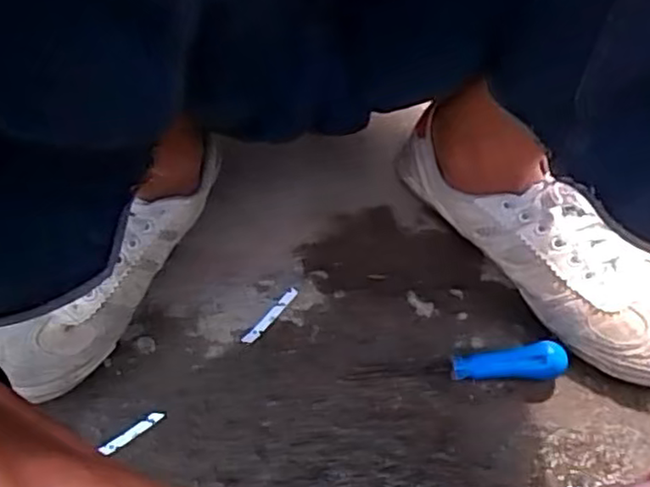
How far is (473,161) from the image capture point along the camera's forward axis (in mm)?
478

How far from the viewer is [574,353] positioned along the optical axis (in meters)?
0.480

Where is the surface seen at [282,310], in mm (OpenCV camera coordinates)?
(-32, 51, 497)

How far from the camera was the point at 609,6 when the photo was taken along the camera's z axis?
0.802 ft

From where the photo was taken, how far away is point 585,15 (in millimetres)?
265

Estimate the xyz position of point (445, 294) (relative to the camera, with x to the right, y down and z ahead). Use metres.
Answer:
(0.090, 0.040, 0.519)

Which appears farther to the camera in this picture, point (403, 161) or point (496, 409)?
point (403, 161)

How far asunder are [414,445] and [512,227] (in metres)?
0.166

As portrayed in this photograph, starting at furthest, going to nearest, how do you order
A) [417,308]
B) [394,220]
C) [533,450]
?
[394,220] → [417,308] → [533,450]

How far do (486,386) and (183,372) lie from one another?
0.696ft

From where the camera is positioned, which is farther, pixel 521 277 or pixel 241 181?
pixel 241 181

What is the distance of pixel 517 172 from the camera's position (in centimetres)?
47.2

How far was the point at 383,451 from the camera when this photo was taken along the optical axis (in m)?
0.442

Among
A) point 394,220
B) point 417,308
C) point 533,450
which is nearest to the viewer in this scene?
point 533,450

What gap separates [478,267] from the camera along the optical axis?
1.771ft

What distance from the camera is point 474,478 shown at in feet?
1.429

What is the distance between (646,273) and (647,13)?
299 millimetres

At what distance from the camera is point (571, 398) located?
1.542 ft

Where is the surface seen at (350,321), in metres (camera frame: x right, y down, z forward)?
(0.018, 0.058, 0.495)

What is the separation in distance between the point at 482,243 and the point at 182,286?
0.740ft

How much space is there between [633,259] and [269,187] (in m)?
0.279

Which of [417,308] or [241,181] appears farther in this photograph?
[241,181]

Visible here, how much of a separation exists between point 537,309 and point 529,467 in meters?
0.114
